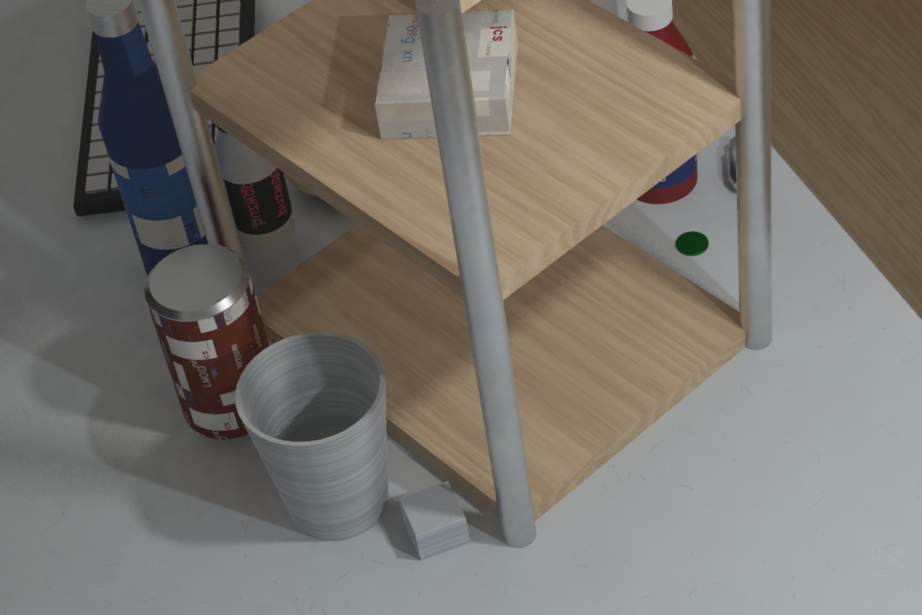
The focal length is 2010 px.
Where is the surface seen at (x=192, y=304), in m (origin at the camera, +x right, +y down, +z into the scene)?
(-0.164, -0.002, 1.230)

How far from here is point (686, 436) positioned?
1.272 metres

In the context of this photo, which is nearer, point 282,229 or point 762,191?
point 762,191

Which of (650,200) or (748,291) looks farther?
(650,200)

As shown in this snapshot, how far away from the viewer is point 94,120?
5.017 ft

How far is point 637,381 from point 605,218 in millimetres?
189

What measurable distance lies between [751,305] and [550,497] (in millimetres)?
182

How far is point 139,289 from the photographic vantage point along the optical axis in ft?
4.660

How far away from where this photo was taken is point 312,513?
4.009 feet

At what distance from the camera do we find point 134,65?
129.1cm

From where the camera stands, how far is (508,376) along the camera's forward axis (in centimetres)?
111.9

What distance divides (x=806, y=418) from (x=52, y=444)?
49.1 centimetres

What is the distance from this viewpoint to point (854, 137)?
2814mm

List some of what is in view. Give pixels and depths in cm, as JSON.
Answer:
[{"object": "can", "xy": [207, 332], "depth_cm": 123.5}, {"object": "box", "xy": [410, 80], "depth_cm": 116.7}]

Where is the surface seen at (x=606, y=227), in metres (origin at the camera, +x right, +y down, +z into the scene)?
(0.102, -0.056, 1.410)

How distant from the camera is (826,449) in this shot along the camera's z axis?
125.1 cm

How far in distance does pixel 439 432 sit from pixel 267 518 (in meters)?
0.121

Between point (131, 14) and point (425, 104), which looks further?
point (131, 14)
